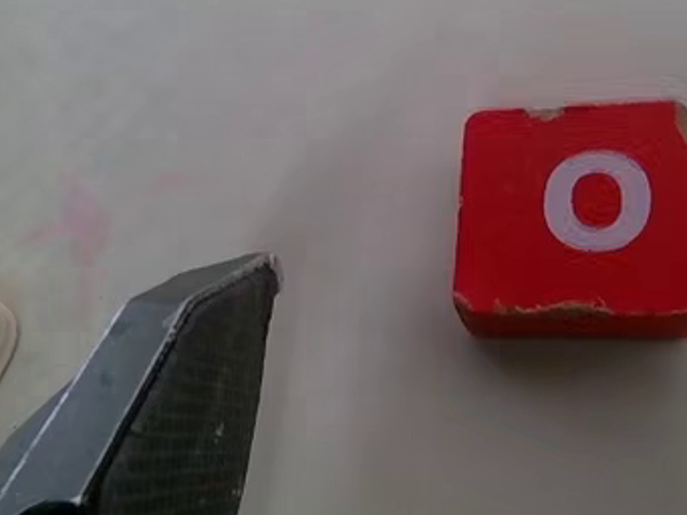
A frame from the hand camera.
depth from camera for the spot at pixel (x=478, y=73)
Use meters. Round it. The camera is 0.12 meters from the spot at pixel (x=478, y=73).
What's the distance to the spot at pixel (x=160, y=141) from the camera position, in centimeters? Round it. Around 13 centimeters.
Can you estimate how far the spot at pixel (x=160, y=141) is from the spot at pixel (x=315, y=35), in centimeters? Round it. roughly 3 centimeters
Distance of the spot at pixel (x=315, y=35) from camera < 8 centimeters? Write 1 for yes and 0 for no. 0
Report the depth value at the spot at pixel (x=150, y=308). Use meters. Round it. Roughly 0.08 meters.
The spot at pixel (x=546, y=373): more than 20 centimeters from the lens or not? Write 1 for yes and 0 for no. 0
